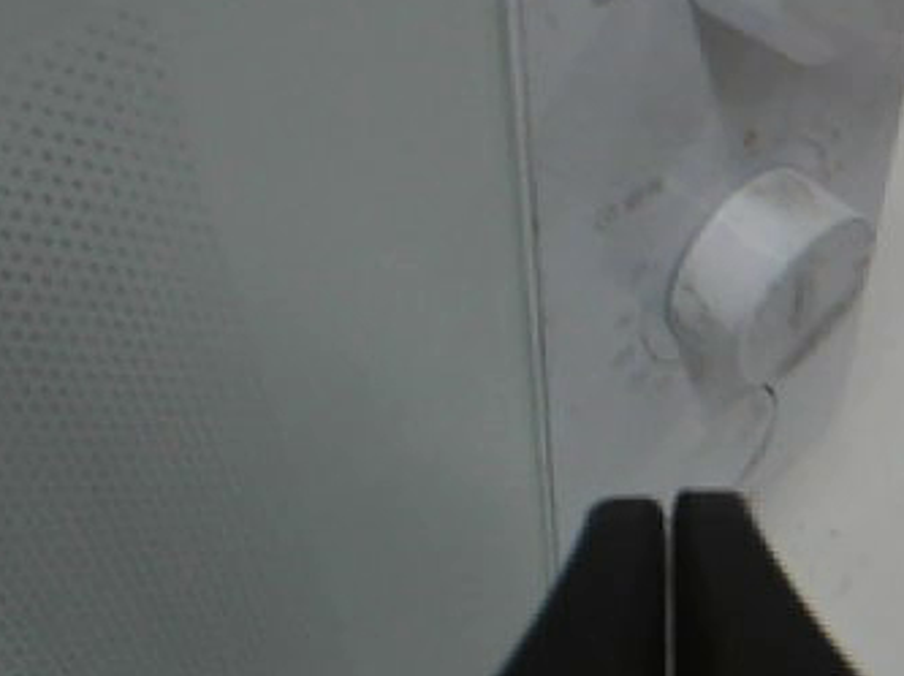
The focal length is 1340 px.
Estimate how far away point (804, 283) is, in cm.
24.7
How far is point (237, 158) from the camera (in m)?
0.152
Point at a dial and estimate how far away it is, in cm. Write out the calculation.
Location: (769, 283)
Opposite edges: (698, 373), (833, 192)
Span in the image = √((833 - 698)² + (373 - 192)²) = 226 px
True span ≈ 4.4 cm
Depth = focal length · true span / span in the image = 1340 · 4.4 / 226 = 26.1 cm
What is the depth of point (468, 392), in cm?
21.2
